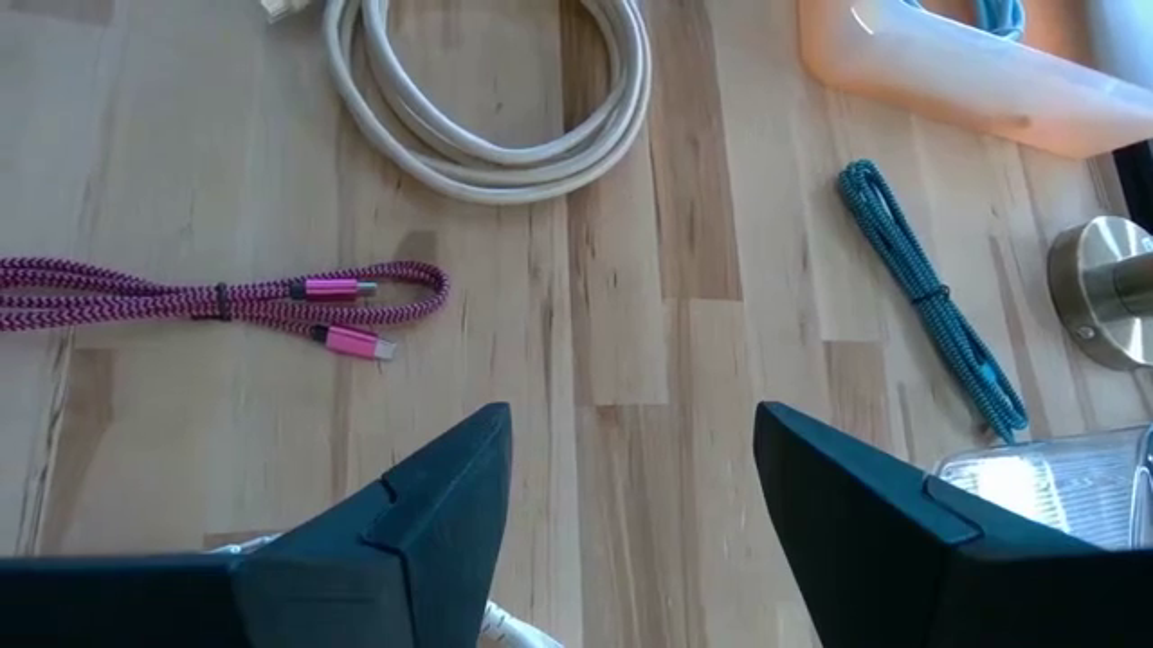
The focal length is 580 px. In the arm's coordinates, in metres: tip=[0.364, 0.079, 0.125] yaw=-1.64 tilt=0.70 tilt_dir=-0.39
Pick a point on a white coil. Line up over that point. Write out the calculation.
White coil: pixel (489, 99)
Spot straight below the gripper: (526, 469)
Error right in the picture: about -0.026 m
Error up in the picture: about 0.169 m
Picture right, in the arm's axes = (cos(yaw), sin(yaw)) = (cos(-1.64), sin(-1.64)) = (-0.069, -0.998)
Picture up, in the arm's axes = (-sin(yaw), cos(yaw)) = (0.998, -0.069)
Move = error right * picture right + error up * picture up = -0.026 * (-0.069, -0.998) + 0.169 * (0.998, -0.069) = (0.170, 0.014) m
New position = tip + move = (0.364, 0.079) + (0.170, 0.014) = (0.534, 0.093) m
Distance to move = sqrt(0.170^2 + 0.014^2) = 0.171 m
Lined up to begin with (within 0.02 m)? 0.171 >= 0.02, so no
